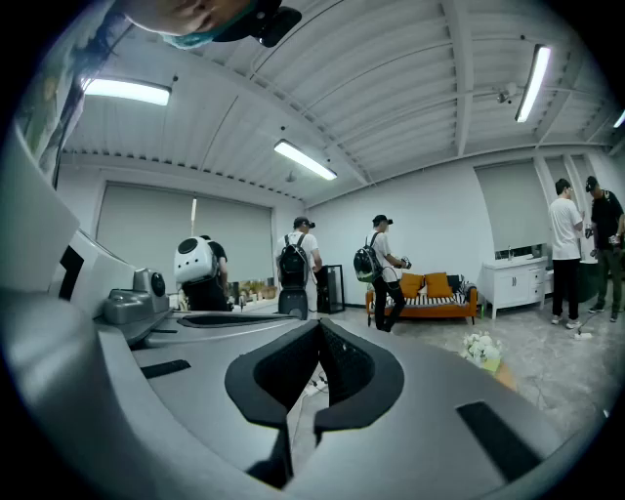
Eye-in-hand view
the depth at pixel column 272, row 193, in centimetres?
330.7 centimetres.
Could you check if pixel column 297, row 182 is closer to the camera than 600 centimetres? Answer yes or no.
Yes.
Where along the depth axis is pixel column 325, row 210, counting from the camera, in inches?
About 144.0 inches from the camera.
